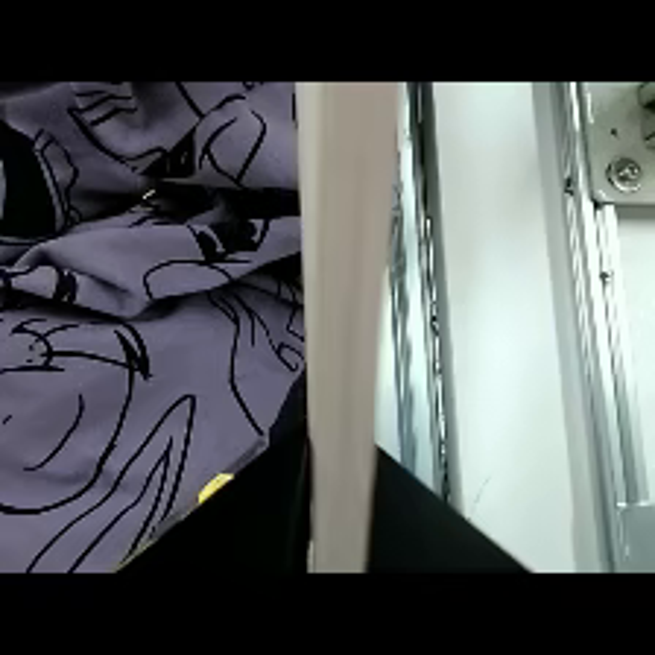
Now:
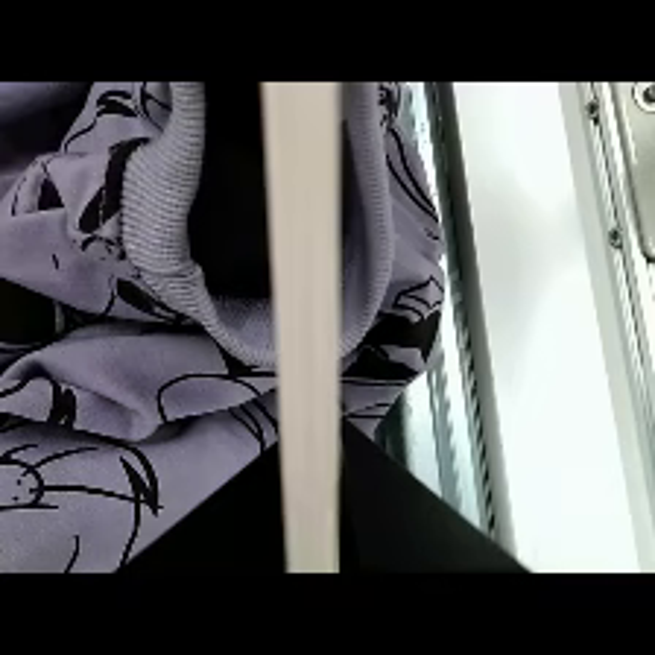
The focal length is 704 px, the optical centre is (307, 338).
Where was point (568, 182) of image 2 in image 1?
[531, 138]
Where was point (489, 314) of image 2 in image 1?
[451, 250]
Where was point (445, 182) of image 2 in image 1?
[418, 133]
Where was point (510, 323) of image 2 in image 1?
[469, 259]
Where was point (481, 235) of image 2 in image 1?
[447, 181]
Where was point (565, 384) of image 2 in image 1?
[515, 315]
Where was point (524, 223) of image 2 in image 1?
[488, 172]
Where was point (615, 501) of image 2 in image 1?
[553, 419]
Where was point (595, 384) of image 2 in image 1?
[542, 317]
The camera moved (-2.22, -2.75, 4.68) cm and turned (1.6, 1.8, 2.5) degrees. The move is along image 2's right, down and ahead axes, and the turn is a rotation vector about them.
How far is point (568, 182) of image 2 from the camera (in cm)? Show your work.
In image 1: (531, 138)
Lens distortion: small
Without the rotation = (531, 138) rotated by (-1.6, -1.8, -2.5) degrees = (497, 152)
Disparity in x = 497 − 568 = -71 px
Pixels from centre = 497 − 307 = 190 px
Depth = (focal length × move right − pixels from centre × move ahead) / disparity = (704 × (-2.22) − 190 × 4.68) / (-71) = (-1562.88 − 889.2) / (-71) = -2452.08 / (-71) = 34.5 cm
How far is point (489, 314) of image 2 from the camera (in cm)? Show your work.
In image 1: (451, 250)
Lens distortion: small
Without the rotation = (451, 250) rotated by (-1.6, -1.8, -2.5) degrees = (424, 265)
Disparity in x = 424 − 489 = -65 px
Pixels from centre = 424 − 307 = 117 px
Depth = (focal length × move right − pixels from centre × move ahead) / disparity = (704 × (-2.22) − 117 × 4.68) / (-65) = (-1562.88 − 547.56) / (-65) = -2110.44 / (-65) = 32.5 cm
